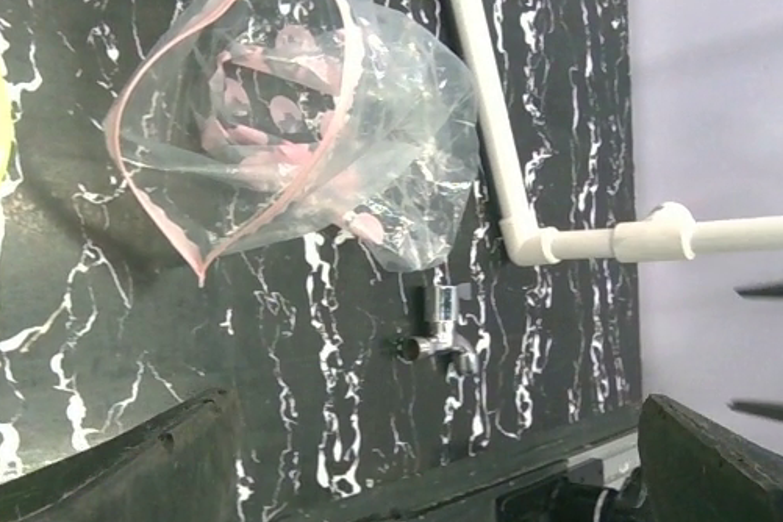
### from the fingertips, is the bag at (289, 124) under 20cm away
no

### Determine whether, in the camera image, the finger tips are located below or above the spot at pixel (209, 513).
above

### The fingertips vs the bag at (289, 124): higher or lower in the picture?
lower

